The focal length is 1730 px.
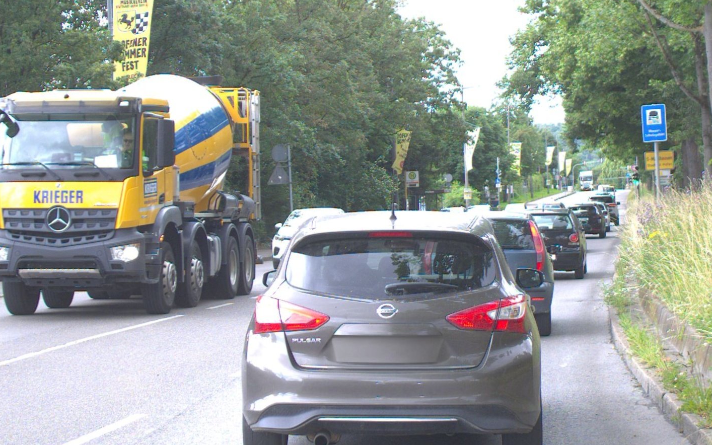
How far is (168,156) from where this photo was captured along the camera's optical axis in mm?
24723

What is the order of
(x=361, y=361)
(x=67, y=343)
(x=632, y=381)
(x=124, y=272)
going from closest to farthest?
(x=361, y=361) → (x=632, y=381) → (x=67, y=343) → (x=124, y=272)

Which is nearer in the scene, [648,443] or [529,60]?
[648,443]

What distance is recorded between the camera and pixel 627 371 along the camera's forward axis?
16.3 m

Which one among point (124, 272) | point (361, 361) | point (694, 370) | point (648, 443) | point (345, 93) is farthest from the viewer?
point (345, 93)

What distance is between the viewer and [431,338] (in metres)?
9.44

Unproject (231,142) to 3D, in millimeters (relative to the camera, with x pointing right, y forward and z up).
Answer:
(-2077, 28682, 1320)

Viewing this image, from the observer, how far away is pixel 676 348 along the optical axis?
1587 cm

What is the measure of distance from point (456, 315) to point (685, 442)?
2.75 meters

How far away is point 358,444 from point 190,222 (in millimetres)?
15945

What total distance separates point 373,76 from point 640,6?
113 ft

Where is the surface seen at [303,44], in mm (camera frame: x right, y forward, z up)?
(-1878, 61677, 6327)

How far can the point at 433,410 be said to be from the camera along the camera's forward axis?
9341mm

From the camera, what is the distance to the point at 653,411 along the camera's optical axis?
13.2 m

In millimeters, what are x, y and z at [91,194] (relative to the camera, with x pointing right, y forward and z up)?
(-3723, 24278, 394)

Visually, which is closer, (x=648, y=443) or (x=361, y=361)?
(x=361, y=361)

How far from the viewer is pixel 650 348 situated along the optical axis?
54.5 feet

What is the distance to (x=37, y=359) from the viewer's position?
17615 millimetres

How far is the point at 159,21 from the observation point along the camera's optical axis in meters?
48.0

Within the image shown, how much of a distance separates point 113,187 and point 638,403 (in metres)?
12.2

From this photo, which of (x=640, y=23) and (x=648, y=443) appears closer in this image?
(x=648, y=443)

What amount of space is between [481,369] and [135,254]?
1527 centimetres

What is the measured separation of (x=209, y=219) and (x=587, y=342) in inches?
386
